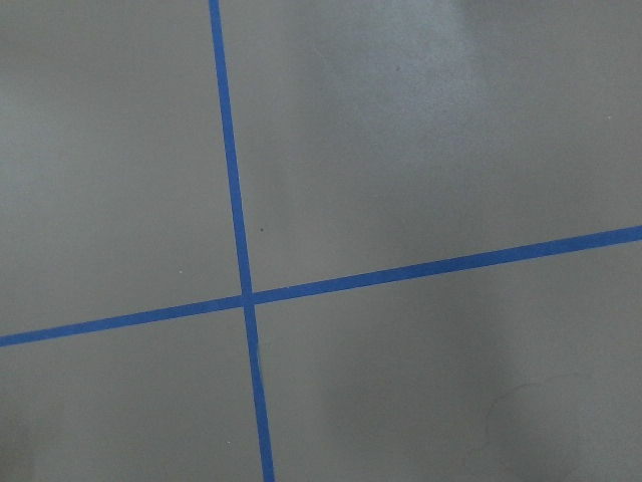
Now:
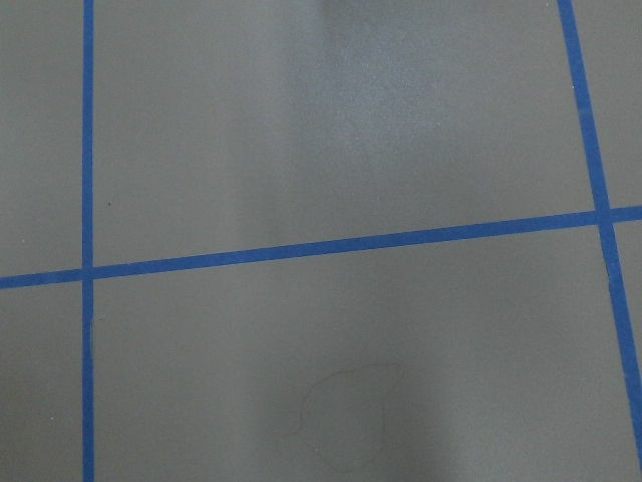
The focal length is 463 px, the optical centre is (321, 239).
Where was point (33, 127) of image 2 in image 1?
[177, 160]
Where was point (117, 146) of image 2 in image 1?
[263, 171]
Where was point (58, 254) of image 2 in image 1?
[216, 282]
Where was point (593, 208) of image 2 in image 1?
out of view
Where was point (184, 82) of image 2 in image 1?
[323, 102]
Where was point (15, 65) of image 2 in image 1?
[152, 102]
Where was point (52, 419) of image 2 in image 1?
[229, 443]
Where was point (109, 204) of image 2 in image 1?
[261, 230]
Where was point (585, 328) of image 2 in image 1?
out of view
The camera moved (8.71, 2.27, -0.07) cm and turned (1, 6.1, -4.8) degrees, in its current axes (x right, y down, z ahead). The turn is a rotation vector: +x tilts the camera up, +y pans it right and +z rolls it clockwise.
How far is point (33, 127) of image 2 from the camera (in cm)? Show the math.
Same point in image 1: (177, 160)
Lens distortion: small
Without the rotation = (177, 160) rotated by (-1, -6.1, 4.8) degrees = (129, 151)
Shift in x = 129 - 33 = 96 px
Pixels from centre = 129 - 321 = -192 px
Depth = (focal length · move right - pixels from centre · move ahead) / shift = (463 · 8.71 - (-192) · (-0.07)) / 96 = (4032.73 - 13.44) / 96 = 4019.29 / 96 = 41.9 cm
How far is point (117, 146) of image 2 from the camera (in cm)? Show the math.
Same point in image 1: (263, 171)
Lens distortion: small
Without the rotation = (263, 171) rotated by (-1, -6.1, 4.8) degrees = (218, 171)
Shift in x = 218 - 117 = 101 px
Pixels from centre = 218 - 321 = -103 px
Depth = (focal length · move right - pixels from centre · move ahead) / shift = (463 · 8.71 - (-103) · (-0.07)) / 101 = (4032.73 - 7.21) / 101 = 4025.52 / 101 = 39.9 cm
